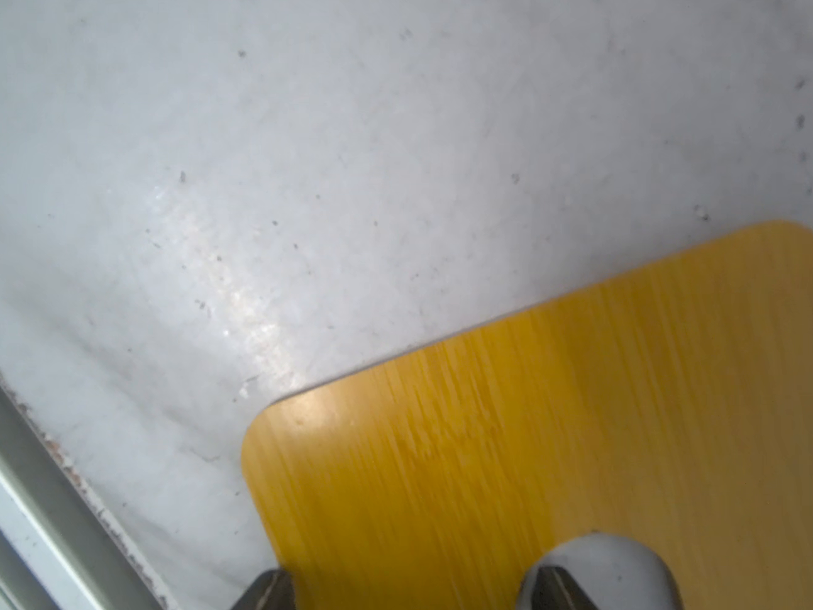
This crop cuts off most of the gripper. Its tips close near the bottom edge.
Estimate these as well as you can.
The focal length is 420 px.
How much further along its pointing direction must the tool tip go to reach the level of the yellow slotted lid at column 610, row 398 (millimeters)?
13 millimeters.

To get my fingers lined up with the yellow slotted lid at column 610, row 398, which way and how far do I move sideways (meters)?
0.041 meters to the right.

